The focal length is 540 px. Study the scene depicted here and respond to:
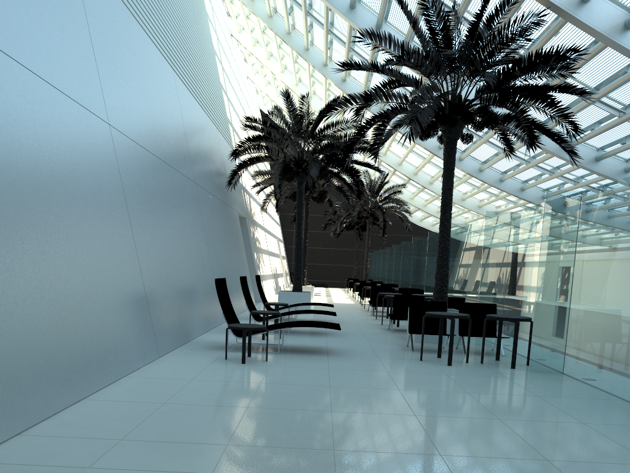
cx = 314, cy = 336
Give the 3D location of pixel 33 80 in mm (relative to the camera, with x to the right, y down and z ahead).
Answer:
(-2827, -2563, 5388)

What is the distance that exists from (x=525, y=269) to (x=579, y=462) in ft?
20.3

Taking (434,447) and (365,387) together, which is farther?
(365,387)

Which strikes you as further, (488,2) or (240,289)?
(240,289)

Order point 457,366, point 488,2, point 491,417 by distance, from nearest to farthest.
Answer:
point 491,417 → point 457,366 → point 488,2

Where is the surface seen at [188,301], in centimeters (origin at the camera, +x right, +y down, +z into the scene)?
(-234, -65, 991)

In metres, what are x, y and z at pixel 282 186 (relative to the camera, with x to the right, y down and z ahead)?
(-1.24, -5.75, 20.57)

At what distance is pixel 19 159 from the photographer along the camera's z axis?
487 cm

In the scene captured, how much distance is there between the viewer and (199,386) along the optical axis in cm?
607

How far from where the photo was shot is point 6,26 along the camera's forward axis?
5.04 metres

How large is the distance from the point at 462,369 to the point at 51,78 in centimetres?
639

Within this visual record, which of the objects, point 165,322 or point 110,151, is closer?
point 110,151

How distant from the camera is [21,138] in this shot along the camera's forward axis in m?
4.96

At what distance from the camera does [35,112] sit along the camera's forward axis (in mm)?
5326

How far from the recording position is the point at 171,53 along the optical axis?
12220mm

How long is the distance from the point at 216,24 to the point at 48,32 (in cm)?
1863

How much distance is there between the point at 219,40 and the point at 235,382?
20.1m

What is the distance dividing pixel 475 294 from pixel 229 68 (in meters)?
17.4

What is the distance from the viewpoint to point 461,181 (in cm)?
2505

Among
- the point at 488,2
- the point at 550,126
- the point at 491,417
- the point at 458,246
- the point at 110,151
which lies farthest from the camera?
the point at 550,126

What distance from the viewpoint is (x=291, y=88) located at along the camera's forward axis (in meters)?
27.6

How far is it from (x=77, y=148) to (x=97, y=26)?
8.60ft

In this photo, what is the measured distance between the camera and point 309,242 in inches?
1618
